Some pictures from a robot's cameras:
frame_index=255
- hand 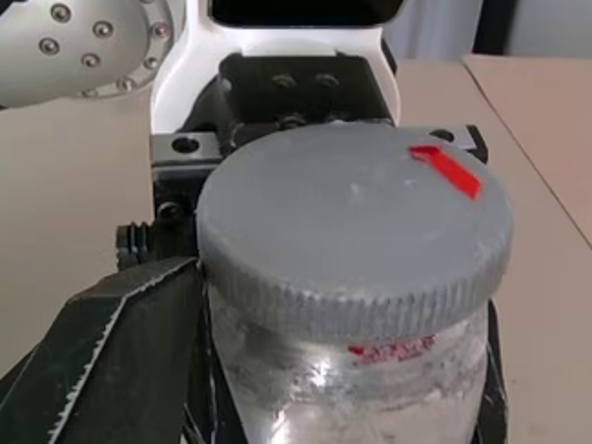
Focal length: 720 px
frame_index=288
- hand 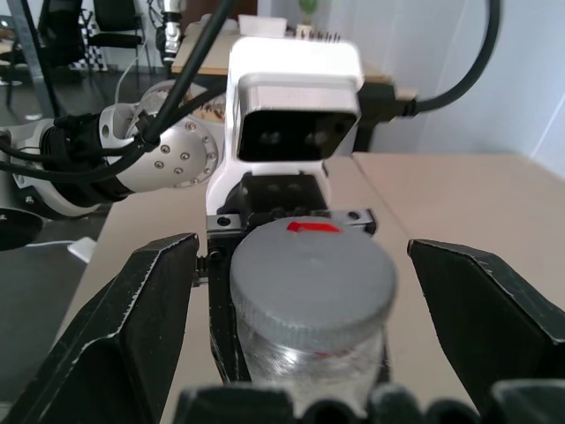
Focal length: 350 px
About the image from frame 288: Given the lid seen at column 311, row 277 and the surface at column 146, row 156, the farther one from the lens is the surface at column 146, row 156.
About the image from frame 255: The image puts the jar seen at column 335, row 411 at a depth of 10.1 centimetres.
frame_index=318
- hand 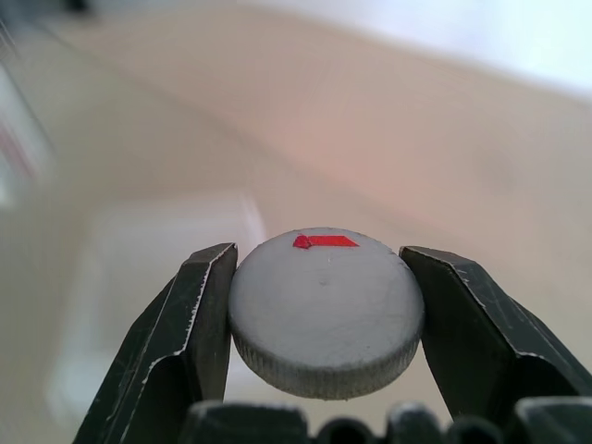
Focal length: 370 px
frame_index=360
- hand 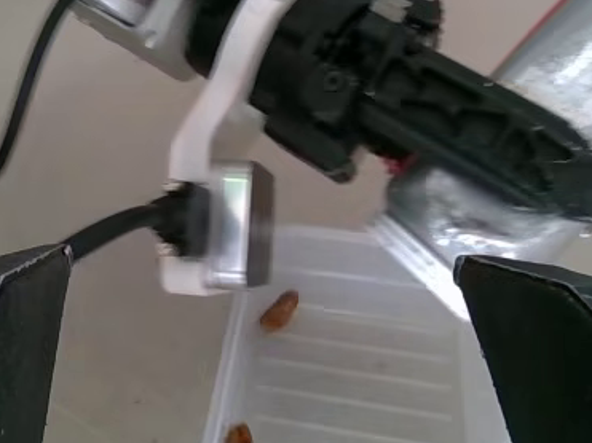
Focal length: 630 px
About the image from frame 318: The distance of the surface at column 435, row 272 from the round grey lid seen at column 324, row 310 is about 2.6 centimetres.
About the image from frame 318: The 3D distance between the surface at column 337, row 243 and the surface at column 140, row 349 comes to 5.7 centimetres.
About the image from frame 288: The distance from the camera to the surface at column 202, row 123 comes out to 22.7 centimetres.
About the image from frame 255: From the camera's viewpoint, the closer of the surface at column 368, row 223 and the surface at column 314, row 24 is the surface at column 368, row 223.
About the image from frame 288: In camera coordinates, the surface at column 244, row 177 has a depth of 15.5 centimetres.
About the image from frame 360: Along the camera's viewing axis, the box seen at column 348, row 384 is 27.5 centimetres out.
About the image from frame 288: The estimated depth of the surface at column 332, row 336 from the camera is 8.3 centimetres.
